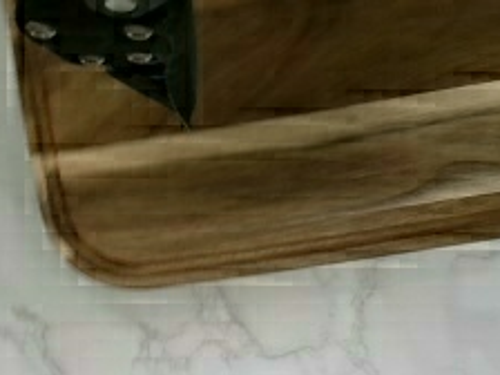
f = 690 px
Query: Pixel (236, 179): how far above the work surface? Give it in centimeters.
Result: Its height is 1.6 centimeters.
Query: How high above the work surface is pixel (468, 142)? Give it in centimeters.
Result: Its height is 1.7 centimeters.
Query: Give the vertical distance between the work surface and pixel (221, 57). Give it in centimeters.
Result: It's 1.6 centimeters up.
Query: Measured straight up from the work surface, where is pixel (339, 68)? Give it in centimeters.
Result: Its height is 1.7 centimeters.
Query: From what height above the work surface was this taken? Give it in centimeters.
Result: The camera is at 41.6 centimeters.
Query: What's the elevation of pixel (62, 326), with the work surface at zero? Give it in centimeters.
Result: Its height is 0.0 centimeters.
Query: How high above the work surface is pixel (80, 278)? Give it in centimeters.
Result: Its height is 0.0 centimeters.
